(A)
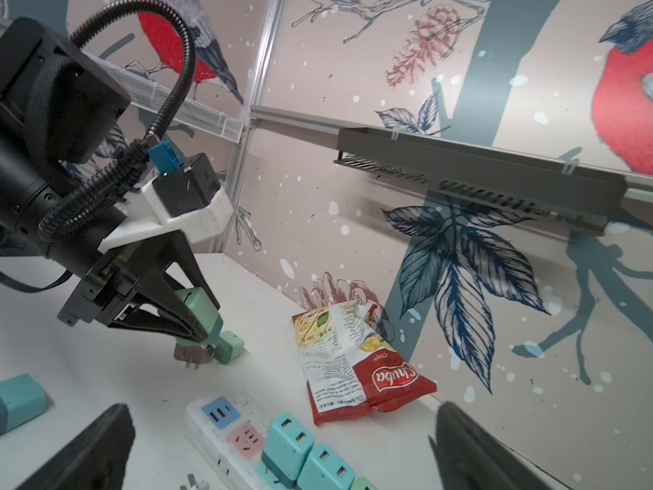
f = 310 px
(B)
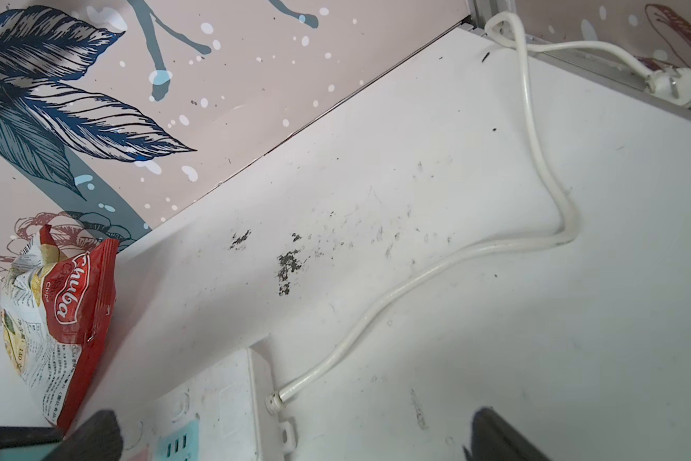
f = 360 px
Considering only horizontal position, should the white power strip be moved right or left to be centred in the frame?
Right
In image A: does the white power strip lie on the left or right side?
Left
